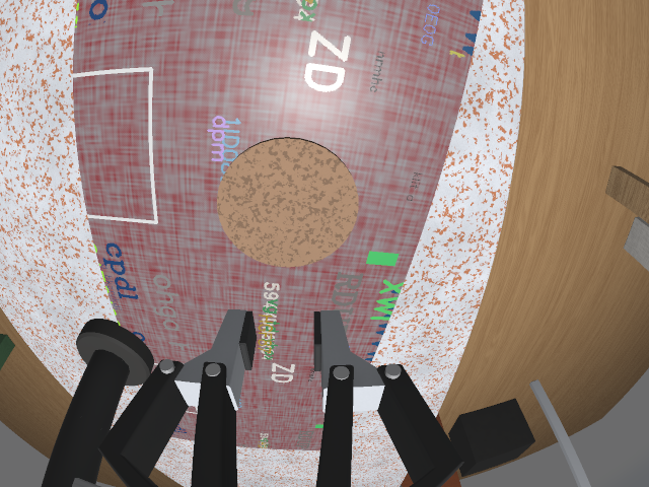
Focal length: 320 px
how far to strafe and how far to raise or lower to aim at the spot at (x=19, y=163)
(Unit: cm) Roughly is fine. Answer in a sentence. Jog 23 cm left and 5 cm up.
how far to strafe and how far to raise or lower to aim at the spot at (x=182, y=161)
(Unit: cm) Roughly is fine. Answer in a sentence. Jog 7 cm left and 3 cm up.
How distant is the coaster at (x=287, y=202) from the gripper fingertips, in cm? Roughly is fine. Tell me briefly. 11 cm.
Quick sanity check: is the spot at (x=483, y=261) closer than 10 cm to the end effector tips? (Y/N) N
